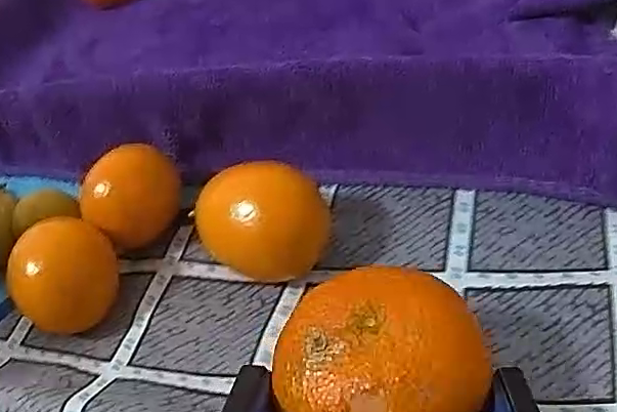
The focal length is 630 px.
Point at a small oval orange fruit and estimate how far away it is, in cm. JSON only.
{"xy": [263, 216], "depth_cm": 15.6}
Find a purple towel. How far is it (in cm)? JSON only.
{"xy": [303, 27], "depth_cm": 25.7}
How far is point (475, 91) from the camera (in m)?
0.165
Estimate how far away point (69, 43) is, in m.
0.299
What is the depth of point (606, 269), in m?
0.153
